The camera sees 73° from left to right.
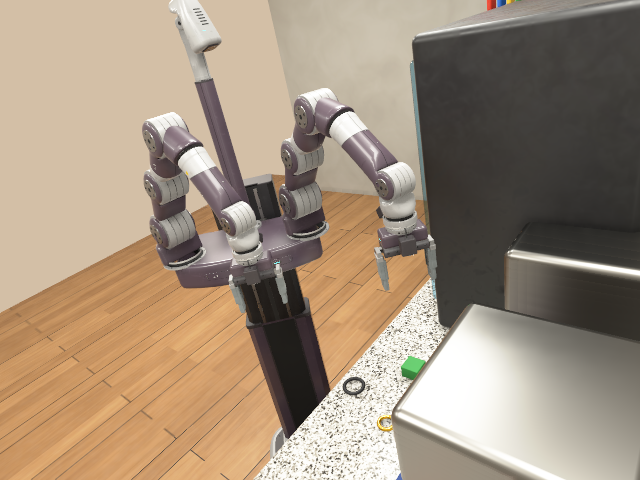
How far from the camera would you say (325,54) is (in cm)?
444.9

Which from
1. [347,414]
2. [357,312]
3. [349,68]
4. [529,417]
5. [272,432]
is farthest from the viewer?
[349,68]

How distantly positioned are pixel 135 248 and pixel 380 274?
4.593 metres

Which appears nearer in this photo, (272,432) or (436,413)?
(436,413)

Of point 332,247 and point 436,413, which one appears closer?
point 436,413

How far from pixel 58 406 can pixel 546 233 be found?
3074 mm

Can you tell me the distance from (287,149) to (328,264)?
2.687 meters

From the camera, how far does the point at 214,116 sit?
4.016 ft

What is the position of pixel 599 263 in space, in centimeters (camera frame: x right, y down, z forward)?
(52.1, 4.4, 80.8)

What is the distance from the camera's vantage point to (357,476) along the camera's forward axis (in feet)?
3.144

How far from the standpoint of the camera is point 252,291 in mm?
1560

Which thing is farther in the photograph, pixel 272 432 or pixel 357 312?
pixel 357 312

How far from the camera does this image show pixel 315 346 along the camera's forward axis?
170.2 centimetres

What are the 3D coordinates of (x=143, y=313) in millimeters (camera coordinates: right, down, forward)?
(-1477, 615, 3629)

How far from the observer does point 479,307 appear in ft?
2.506

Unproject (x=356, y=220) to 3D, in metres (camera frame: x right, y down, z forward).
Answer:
(0.372, -0.199, 4.420)

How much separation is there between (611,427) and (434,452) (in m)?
0.213

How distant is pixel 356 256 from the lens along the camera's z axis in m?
3.765

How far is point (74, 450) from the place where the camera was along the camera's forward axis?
2.448 meters

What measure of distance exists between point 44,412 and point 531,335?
312.1 cm

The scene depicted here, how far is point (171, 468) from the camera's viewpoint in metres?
2.212

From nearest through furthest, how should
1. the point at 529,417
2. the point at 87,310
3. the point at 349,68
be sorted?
the point at 529,417
the point at 87,310
the point at 349,68

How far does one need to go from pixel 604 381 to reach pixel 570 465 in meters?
0.147
